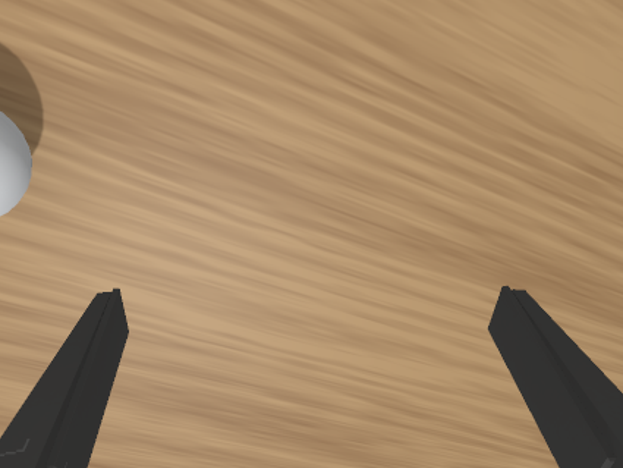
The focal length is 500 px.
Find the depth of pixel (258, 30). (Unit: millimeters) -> 235 millimeters.
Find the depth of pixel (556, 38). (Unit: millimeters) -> 265 millimeters.
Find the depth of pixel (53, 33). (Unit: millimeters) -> 218 millimeters.
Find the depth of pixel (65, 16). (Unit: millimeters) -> 216 millimeters.
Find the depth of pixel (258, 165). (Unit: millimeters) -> 267 millimeters.
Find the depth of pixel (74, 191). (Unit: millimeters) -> 255 millimeters.
